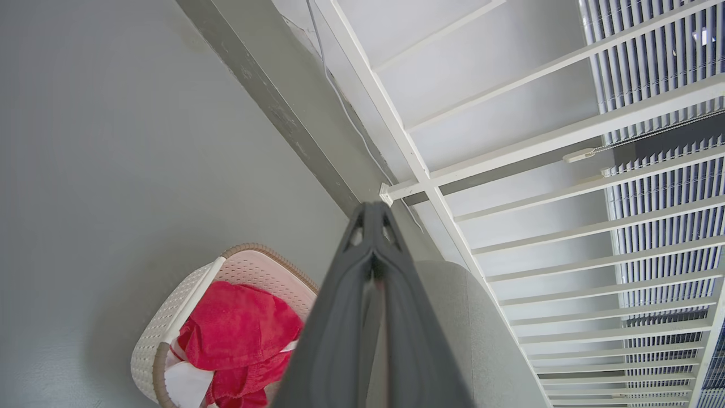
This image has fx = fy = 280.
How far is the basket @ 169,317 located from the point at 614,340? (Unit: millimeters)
1701mm
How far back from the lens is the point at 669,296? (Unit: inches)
39.8in
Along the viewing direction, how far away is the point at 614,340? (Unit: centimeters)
119.4cm
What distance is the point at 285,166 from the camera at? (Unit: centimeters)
72.9cm
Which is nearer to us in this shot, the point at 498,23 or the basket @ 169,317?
the basket @ 169,317
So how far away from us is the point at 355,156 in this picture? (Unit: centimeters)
91.7cm
